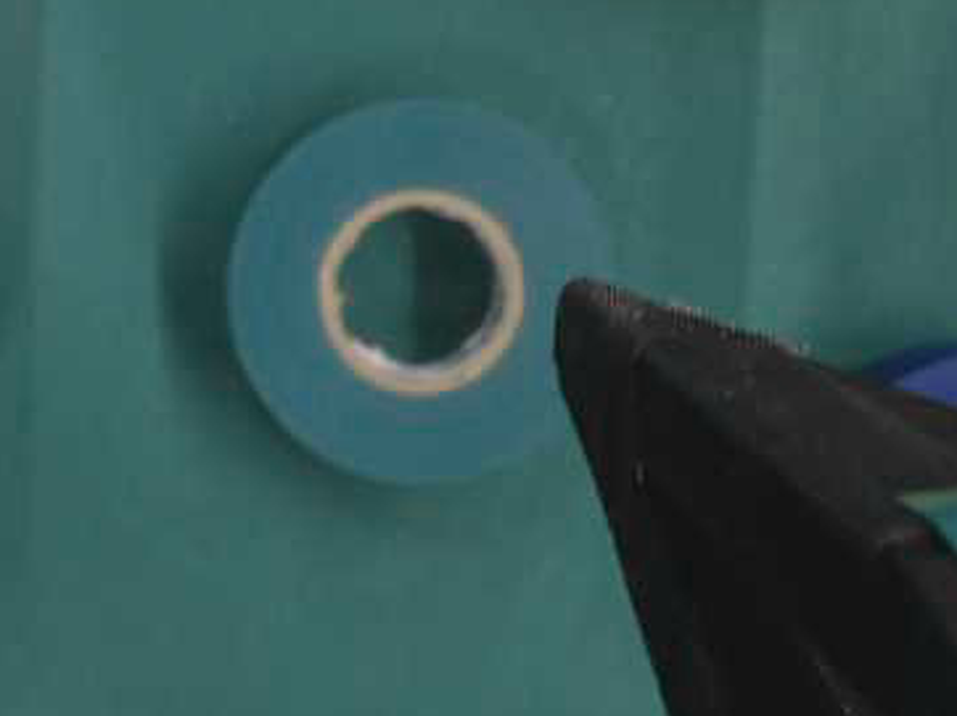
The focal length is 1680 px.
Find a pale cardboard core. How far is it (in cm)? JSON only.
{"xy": [442, 376], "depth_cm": 31.3}
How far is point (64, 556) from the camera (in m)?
0.325
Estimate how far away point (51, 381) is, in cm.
32.3
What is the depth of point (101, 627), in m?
0.326
